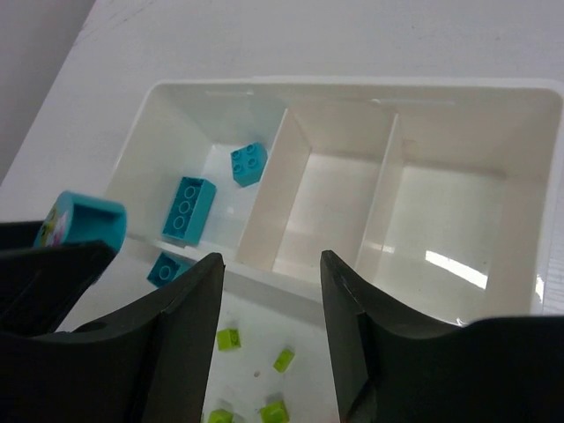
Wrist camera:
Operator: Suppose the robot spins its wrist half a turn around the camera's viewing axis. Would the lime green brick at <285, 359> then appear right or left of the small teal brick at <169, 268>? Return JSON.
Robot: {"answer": "left"}
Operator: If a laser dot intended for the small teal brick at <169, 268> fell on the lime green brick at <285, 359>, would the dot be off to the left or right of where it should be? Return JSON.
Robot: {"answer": "right"}
